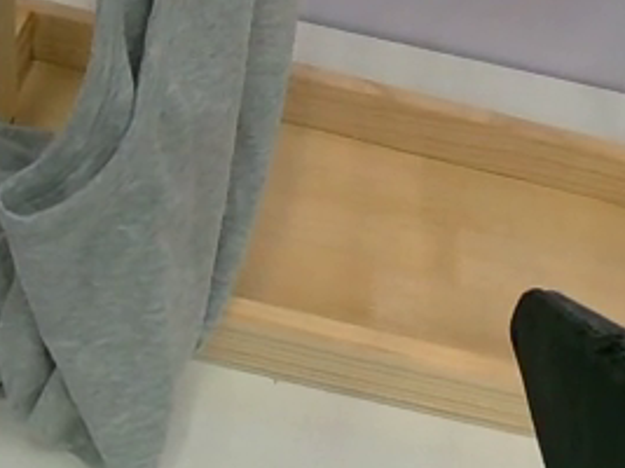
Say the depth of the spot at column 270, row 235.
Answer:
24.5 inches
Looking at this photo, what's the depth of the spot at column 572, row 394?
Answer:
5.2 inches
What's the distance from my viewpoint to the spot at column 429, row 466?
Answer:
21.5 inches
